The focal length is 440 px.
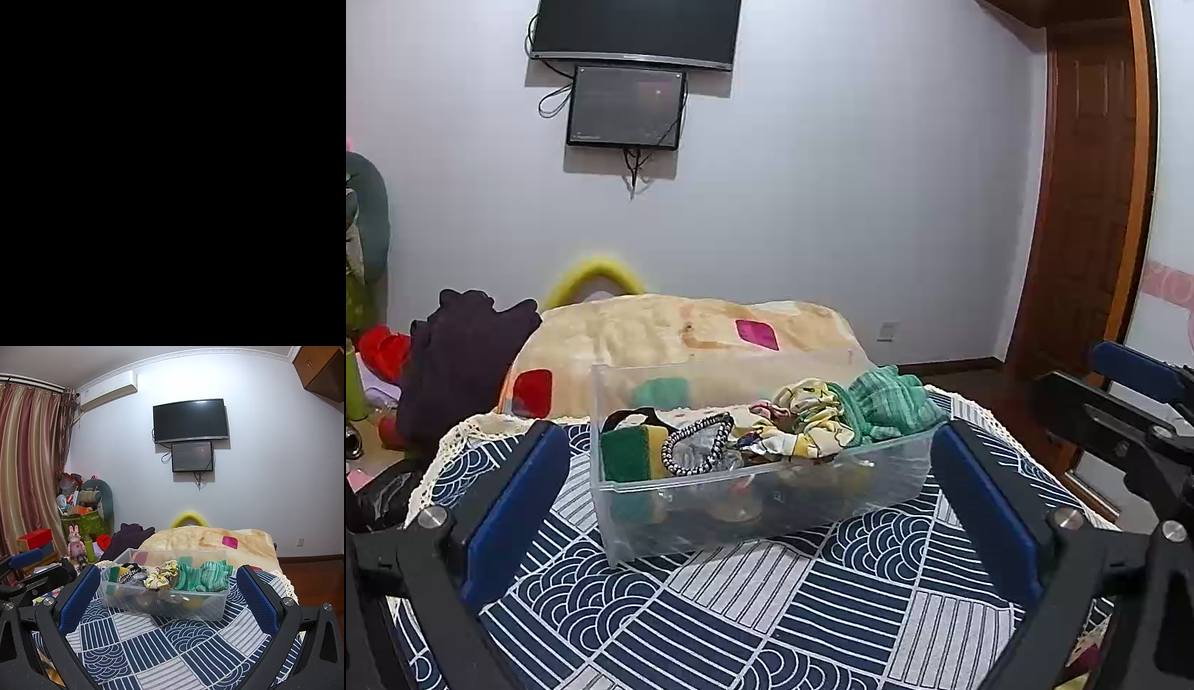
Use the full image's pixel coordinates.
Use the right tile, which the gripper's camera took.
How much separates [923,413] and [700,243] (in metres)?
1.40

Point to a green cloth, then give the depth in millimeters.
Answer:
(886,405), 320 millimeters

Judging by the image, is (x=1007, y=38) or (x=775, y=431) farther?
(x=1007, y=38)

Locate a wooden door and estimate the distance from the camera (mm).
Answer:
(1086, 195), 1646 mm

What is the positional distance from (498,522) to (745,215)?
1620 mm

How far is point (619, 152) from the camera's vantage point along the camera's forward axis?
1361 millimetres

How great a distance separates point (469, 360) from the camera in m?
0.63

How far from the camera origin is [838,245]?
69.94 inches

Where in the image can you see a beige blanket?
[680, 332]

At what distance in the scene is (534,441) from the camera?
3.64 inches

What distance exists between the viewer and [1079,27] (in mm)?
1394

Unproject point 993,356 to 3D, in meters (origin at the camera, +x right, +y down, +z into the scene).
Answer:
(1.341, 0.090, 2.390)

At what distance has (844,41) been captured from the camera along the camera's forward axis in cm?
143.1

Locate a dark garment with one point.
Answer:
(459, 353)

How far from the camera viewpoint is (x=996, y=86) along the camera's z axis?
172.3 cm

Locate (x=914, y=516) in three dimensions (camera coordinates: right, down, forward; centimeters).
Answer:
(11.3, 13.6, 31.2)

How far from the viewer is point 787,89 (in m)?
1.45

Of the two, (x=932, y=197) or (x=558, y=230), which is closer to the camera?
(x=558, y=230)

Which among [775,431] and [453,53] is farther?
[453,53]

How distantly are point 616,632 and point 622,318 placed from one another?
67.2 cm

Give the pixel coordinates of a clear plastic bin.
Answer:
(637, 524)

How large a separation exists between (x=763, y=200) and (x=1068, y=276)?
1579 mm

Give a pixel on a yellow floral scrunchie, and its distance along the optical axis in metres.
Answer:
[808,413], 0.279 metres
